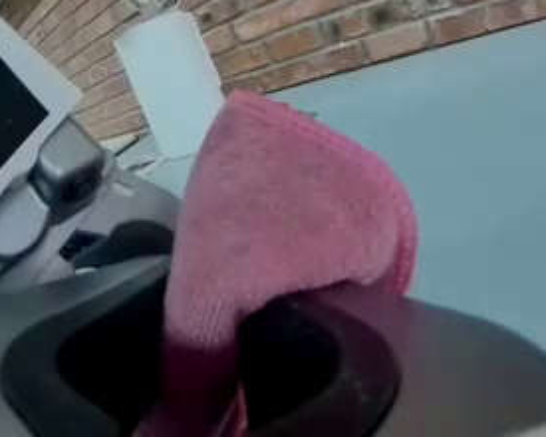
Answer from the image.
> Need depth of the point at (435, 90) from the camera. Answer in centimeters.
33.2 centimeters
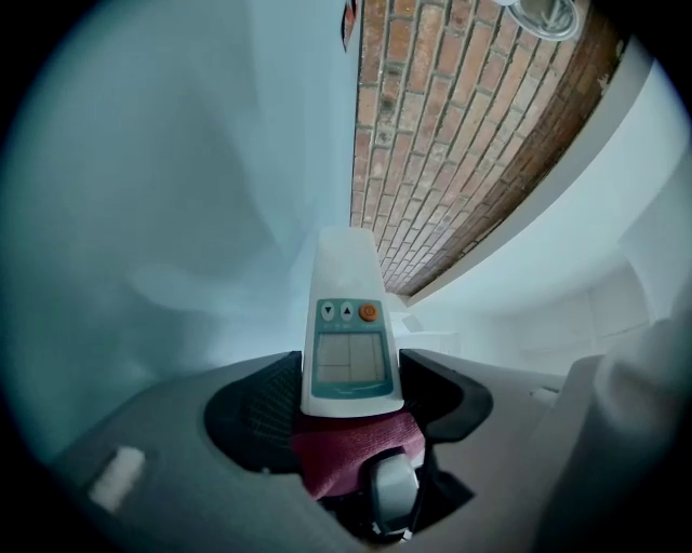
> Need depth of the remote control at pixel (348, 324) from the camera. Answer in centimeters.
9.2 centimeters
